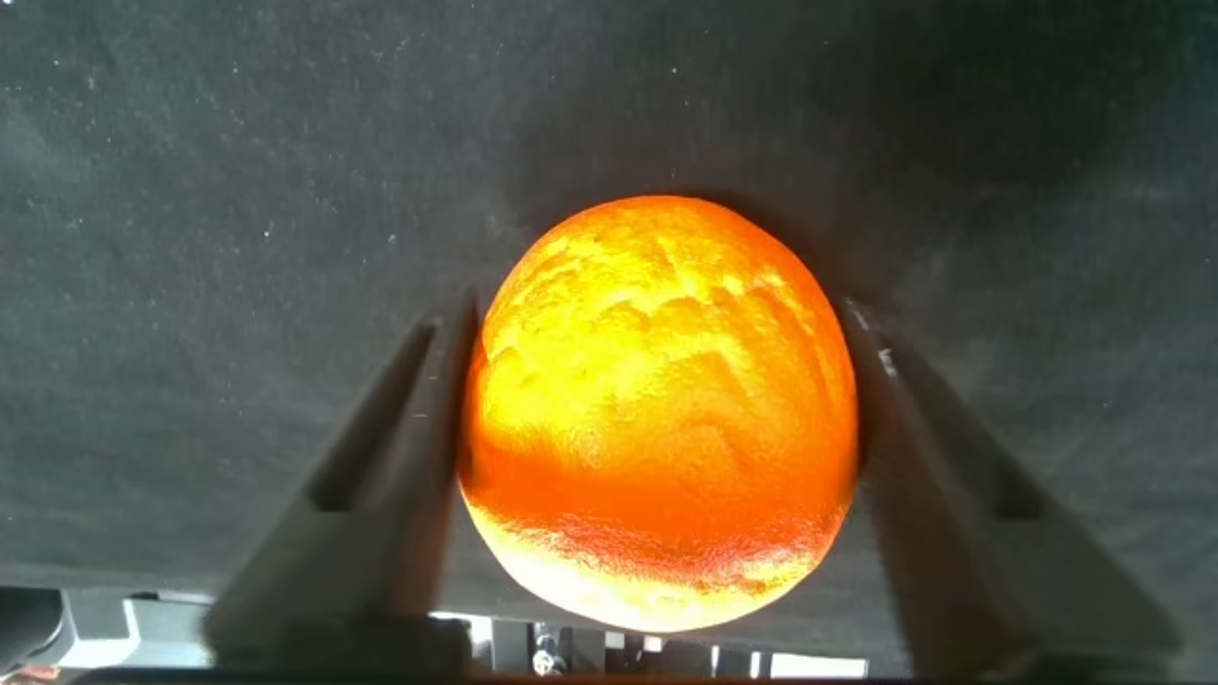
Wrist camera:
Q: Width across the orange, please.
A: About 6.4 centimetres
